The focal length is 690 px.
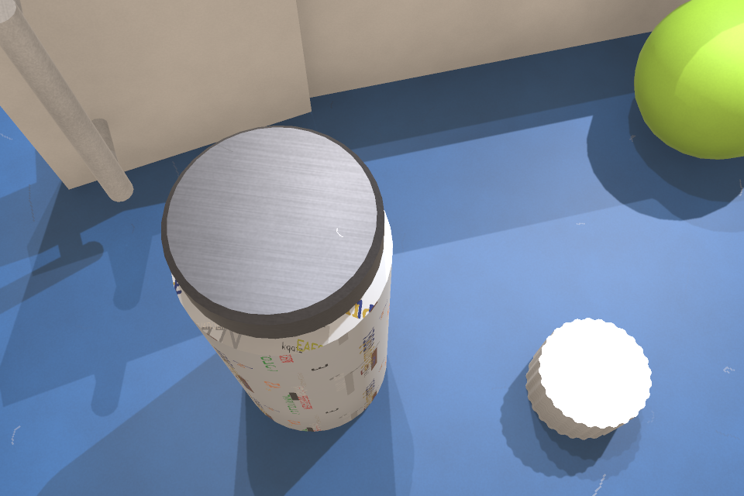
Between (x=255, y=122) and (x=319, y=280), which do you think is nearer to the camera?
(x=319, y=280)

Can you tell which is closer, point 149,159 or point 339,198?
point 339,198

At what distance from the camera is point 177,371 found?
0.991 ft

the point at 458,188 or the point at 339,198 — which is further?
the point at 458,188

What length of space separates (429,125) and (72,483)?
0.232 meters

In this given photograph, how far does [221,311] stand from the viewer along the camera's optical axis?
16.7 centimetres

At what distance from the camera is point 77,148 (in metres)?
0.262

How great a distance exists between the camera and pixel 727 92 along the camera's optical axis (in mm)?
291

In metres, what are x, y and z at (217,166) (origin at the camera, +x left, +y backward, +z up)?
(0.041, -0.182, 0.022)

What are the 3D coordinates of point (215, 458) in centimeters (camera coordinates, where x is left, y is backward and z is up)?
(6.5, -28.7, -8.7)

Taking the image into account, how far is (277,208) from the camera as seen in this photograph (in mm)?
177

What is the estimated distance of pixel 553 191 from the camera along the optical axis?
13.33 inches

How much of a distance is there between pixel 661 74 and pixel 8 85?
27.2cm

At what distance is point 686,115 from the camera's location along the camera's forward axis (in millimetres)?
304

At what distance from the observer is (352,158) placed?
0.183 meters

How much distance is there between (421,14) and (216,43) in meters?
0.099

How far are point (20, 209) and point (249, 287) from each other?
8.69 inches
